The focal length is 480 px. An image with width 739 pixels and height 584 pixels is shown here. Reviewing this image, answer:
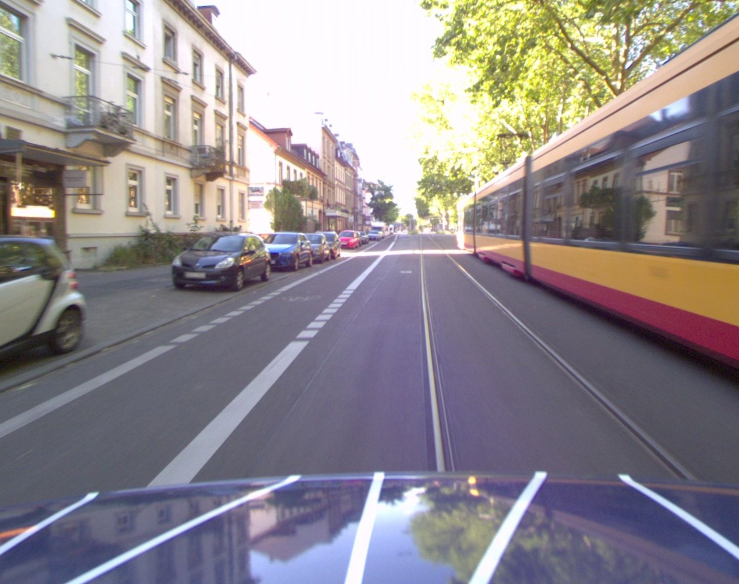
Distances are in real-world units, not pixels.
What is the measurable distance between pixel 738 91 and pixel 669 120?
1.05 metres

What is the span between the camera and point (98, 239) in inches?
649

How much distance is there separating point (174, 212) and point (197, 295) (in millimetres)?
11729

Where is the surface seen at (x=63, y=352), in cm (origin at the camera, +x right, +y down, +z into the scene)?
(-398, 74, 645)

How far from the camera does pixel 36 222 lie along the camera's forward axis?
1713 centimetres

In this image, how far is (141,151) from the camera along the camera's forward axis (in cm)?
1872

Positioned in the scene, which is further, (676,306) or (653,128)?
(653,128)

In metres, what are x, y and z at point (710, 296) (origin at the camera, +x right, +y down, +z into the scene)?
(3.00, 0.02, 4.15)

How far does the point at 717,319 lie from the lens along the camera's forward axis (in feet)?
13.5

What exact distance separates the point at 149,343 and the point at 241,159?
24927 millimetres

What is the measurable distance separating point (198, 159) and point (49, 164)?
37.8 feet

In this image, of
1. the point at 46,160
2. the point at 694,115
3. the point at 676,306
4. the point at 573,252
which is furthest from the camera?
the point at 46,160

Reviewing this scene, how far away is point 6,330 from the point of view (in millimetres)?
5482

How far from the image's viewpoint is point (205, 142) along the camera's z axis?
24724mm

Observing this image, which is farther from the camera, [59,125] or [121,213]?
[121,213]

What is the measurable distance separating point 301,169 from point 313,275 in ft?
102

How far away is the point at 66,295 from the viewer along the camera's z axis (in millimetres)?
6461

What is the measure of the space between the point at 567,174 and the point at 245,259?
8337 mm

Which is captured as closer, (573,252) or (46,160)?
(573,252)

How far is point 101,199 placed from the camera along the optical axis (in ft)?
54.7

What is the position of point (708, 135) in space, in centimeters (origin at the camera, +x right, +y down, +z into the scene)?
(299, -138, 400)

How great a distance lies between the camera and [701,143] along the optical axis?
4.17m

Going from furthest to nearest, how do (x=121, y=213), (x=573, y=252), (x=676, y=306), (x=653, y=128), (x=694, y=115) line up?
1. (x=121, y=213)
2. (x=573, y=252)
3. (x=653, y=128)
4. (x=676, y=306)
5. (x=694, y=115)
